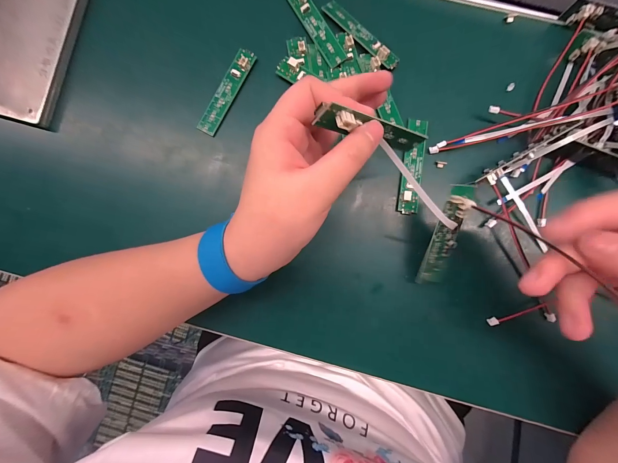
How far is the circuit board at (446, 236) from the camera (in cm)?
20.2
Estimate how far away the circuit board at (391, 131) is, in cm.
15.2
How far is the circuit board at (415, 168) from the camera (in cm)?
23.0
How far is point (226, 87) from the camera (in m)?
0.234
